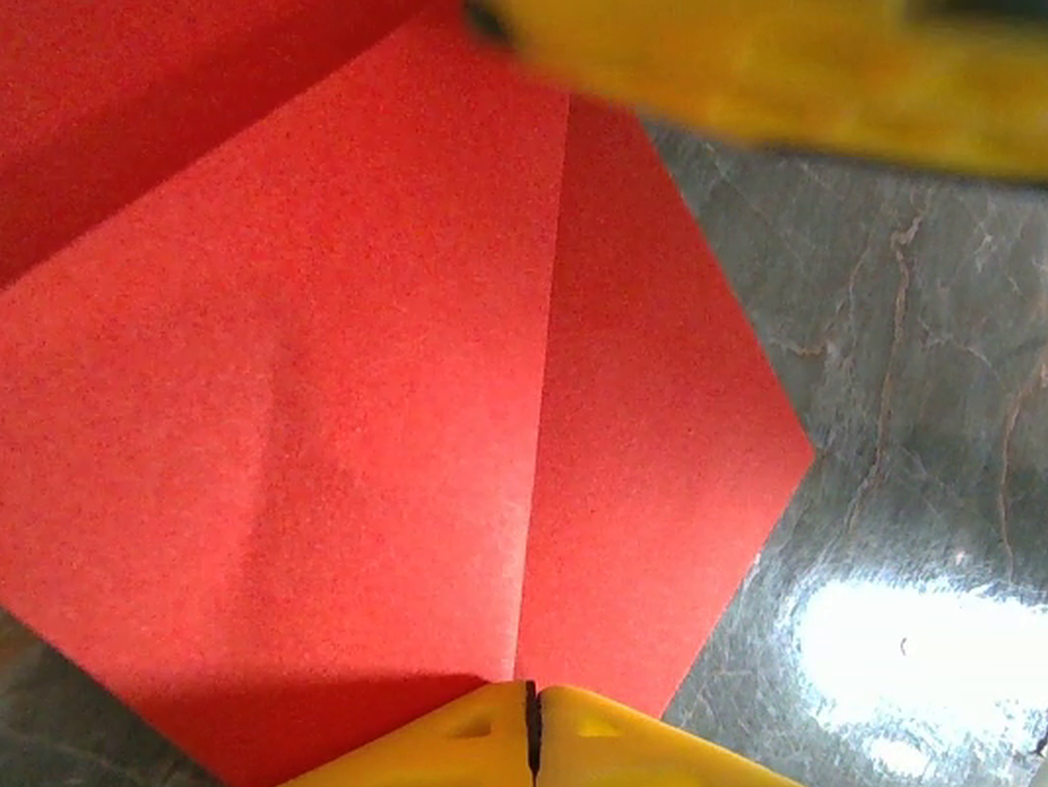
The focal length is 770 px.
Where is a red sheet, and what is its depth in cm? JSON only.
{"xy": [242, 448], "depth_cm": 7.2}
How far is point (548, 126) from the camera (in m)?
0.10
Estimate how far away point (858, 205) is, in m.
0.15
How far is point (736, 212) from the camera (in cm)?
12.4
